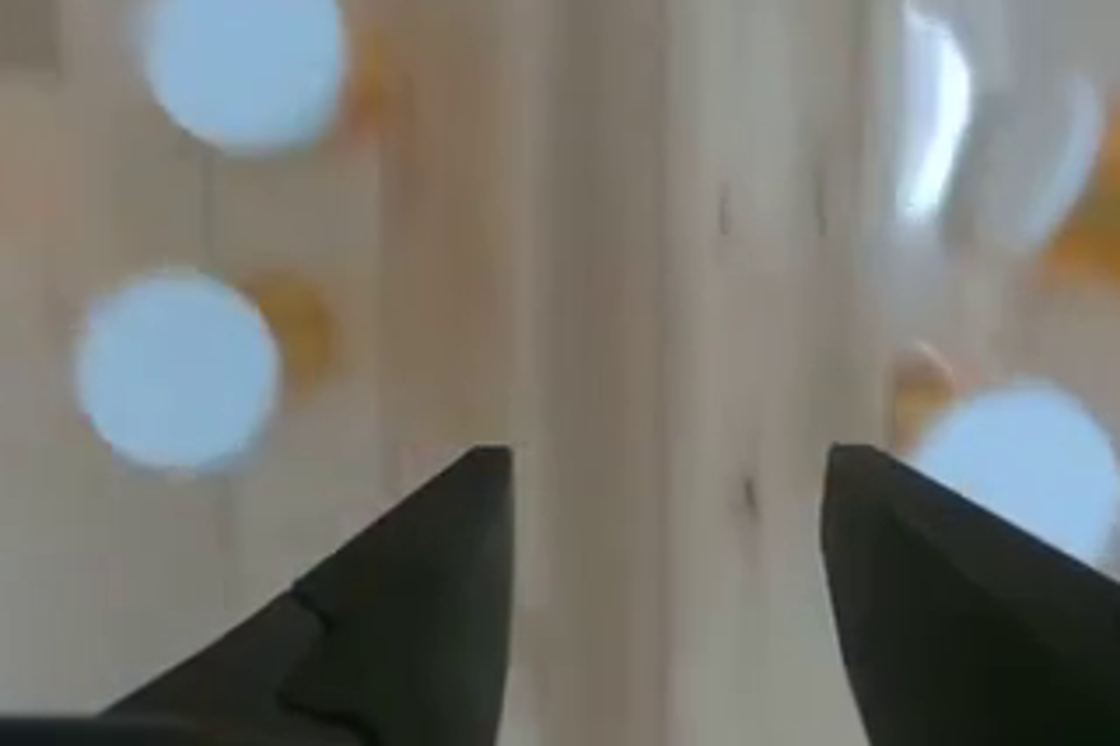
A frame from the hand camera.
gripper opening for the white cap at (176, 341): 0.047 m
